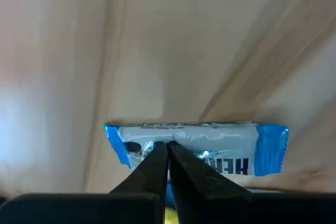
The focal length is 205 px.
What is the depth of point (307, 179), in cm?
10.9
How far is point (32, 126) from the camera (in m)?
0.139
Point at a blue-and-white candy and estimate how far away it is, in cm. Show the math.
Pixel: (198, 141)
Endpoints: (108, 140), (285, 150)
Apparent size = sqrt((285 - 108)^2 + (150 - 140)^2) = 177 px
Actual size ≈ 9.3 cm
Depth = focal length * actual size / apparent size = 205 * 9.3 / 177 = 10.8 cm
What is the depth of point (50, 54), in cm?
10.2
